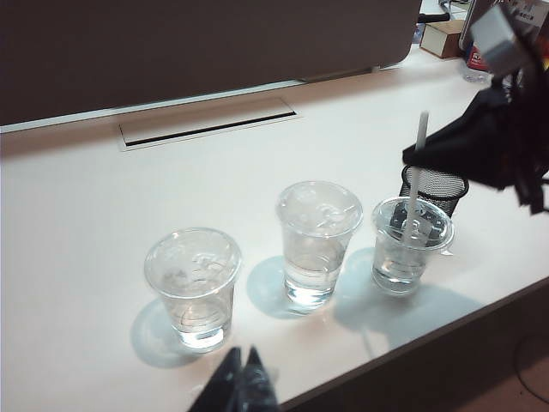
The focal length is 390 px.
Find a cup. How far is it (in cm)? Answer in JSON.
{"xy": [191, 266], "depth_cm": 38.8}
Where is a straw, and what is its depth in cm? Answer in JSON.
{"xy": [422, 130], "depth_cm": 36.7}
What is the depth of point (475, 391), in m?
1.16
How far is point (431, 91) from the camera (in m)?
1.02
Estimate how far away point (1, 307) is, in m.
0.48
